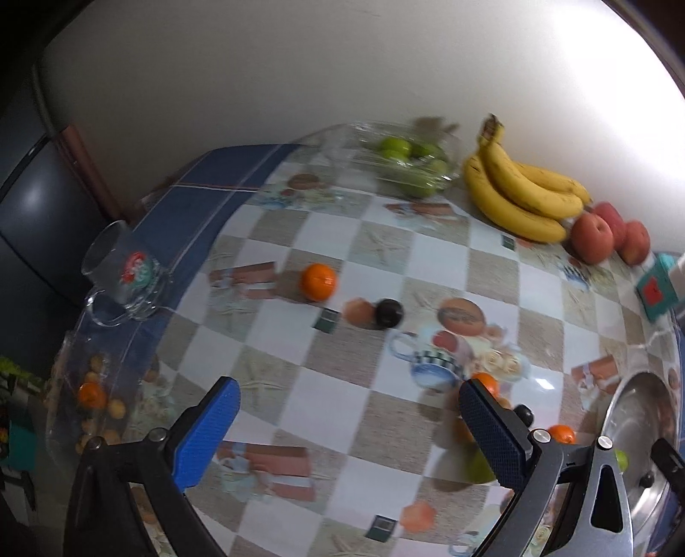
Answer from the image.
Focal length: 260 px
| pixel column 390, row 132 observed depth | 355 millimetres |
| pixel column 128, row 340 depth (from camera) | 259 millimetres |
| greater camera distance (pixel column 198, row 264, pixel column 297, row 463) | pixel column 198, row 264 |
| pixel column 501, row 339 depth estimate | 226 millimetres |
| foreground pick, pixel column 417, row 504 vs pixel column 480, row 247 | pixel column 417, row 504 |
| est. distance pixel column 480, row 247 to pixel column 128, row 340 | 465 millimetres |
